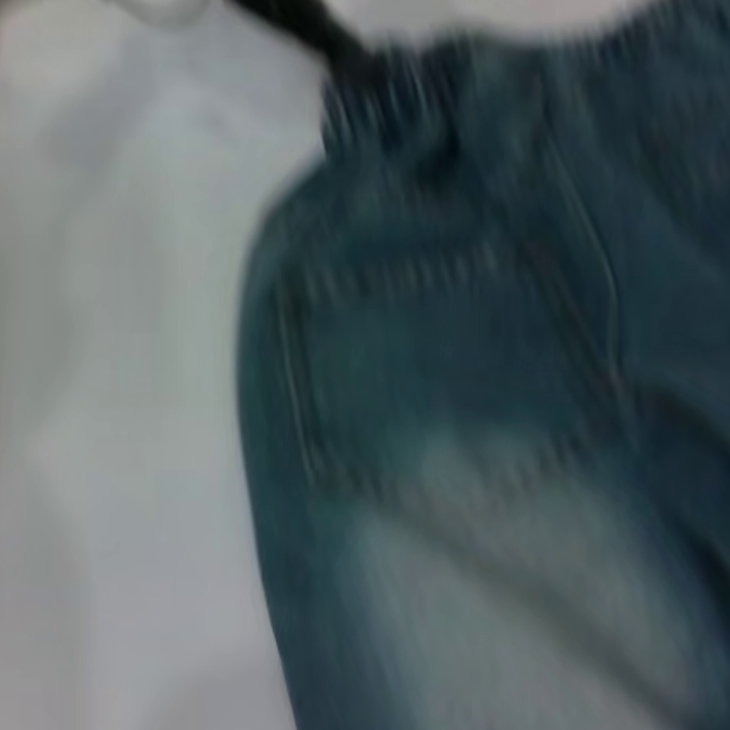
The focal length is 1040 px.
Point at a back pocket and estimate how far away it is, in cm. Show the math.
Location: (444, 383)
Opposite edges: (295, 407), (587, 358)
Apparent size = sqrt((587 - 295)^2 + (407 - 358)^2) = 296 px
True size: about 11.3 cm
Distance = focal length * true size / apparent size = 1040 * 11.3 / 296 = 39.7 cm
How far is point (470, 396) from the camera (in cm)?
40.0
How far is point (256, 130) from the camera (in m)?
0.587
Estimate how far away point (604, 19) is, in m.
0.564
